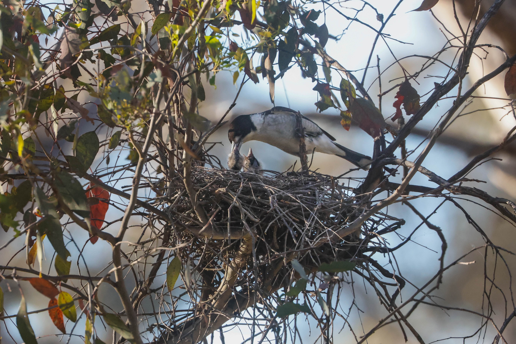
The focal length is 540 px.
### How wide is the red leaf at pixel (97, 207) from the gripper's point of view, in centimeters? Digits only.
3.4

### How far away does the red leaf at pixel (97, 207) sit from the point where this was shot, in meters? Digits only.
0.991

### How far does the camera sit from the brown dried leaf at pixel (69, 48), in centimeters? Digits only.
75.1

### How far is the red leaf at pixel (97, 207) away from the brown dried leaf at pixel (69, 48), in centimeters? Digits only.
33.8

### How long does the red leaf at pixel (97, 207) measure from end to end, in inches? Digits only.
4.0

